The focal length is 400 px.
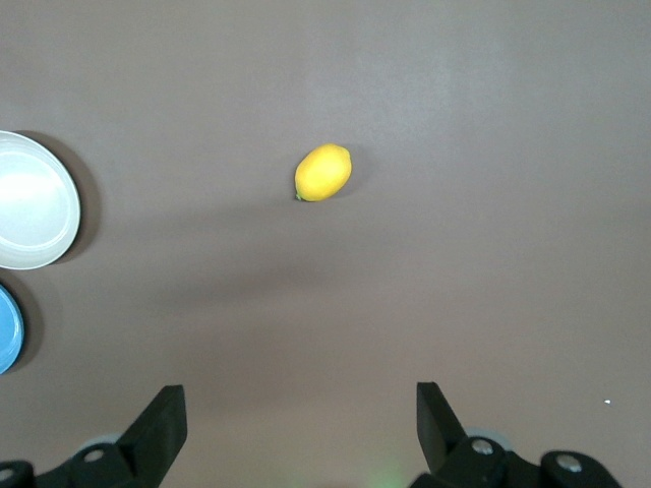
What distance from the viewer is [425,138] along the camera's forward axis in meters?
0.545

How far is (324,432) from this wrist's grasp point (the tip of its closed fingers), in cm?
54.6

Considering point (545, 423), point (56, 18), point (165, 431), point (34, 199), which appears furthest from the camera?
point (545, 423)

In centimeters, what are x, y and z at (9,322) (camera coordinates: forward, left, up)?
(58.9, 48.1, -11.7)

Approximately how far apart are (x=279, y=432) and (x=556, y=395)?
17.89 inches

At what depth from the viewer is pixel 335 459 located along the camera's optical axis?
65.9 cm

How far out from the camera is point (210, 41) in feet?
1.715

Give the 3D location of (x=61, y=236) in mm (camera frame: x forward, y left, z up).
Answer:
(560, 383, 13)

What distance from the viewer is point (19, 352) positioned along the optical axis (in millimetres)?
603

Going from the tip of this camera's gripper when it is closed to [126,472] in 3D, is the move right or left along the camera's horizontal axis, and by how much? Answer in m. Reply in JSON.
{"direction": "left", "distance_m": 0.039}

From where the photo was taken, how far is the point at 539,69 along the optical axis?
0.522m

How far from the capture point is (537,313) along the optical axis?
59.6 centimetres

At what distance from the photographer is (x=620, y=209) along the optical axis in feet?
1.838

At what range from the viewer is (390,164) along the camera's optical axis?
0.554 meters

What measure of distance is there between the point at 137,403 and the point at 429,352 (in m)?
0.482

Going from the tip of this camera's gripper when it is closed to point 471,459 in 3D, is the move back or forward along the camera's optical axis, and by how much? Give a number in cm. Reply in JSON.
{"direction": "back", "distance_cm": 6.5}

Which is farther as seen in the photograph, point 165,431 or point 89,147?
point 89,147

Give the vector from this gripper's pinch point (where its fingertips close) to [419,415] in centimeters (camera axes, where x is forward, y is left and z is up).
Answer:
(-1.9, -4.5, -0.3)

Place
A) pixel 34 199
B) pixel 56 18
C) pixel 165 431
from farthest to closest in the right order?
pixel 34 199 → pixel 56 18 → pixel 165 431

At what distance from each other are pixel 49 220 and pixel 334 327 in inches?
17.57

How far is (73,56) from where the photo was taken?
530 mm

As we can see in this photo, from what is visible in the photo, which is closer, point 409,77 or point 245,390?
point 409,77

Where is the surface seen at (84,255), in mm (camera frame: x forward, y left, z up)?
(590, 367, -15)

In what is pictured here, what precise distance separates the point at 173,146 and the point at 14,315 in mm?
351

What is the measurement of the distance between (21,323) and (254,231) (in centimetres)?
38.4

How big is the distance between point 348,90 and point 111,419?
2.115 ft
